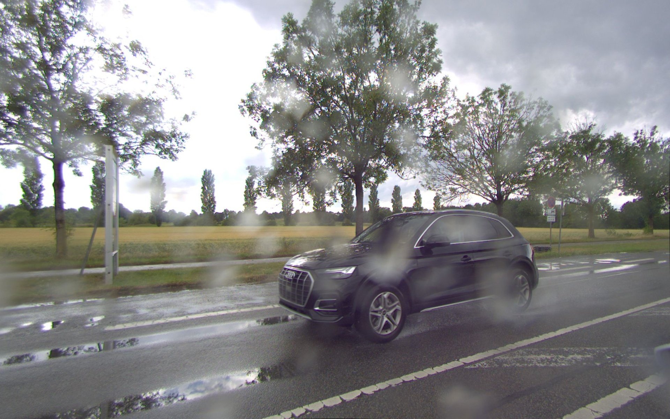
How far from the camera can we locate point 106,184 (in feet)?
27.4

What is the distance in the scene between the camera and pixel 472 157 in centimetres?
2651

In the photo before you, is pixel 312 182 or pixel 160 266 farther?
pixel 312 182

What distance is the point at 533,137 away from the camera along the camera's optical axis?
22884 millimetres

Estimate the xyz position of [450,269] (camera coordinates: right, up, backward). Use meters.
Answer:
(1.56, -0.76, -4.75)

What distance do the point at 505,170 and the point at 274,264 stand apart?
2096cm

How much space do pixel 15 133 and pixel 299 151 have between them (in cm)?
1120

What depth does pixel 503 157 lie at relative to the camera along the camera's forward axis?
22.4 m

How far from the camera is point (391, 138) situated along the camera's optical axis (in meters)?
17.8

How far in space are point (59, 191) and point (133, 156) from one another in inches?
180

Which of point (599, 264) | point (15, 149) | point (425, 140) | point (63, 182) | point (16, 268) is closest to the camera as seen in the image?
point (599, 264)

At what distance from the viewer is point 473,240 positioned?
520 cm

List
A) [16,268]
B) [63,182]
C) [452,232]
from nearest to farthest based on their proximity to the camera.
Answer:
[452,232] < [16,268] < [63,182]

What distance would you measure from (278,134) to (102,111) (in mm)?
6887

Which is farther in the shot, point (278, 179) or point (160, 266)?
point (278, 179)

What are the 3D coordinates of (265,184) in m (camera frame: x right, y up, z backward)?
(-3.70, 1.36, -17.63)

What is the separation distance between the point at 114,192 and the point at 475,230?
9684mm

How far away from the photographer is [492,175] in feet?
88.4

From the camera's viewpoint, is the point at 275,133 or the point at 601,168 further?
the point at 601,168

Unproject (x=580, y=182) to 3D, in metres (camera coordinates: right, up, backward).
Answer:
(23.67, 2.76, -33.53)

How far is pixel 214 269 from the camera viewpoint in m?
10.8

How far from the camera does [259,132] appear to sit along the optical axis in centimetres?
1968

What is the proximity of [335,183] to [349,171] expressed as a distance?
2066 mm
